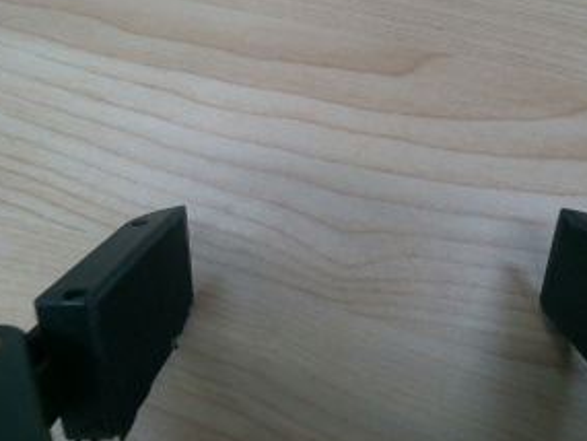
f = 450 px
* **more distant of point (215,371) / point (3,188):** point (3,188)
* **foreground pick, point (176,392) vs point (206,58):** point (176,392)
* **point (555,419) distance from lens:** 89 mm
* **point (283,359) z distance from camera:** 98 mm
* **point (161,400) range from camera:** 97 mm
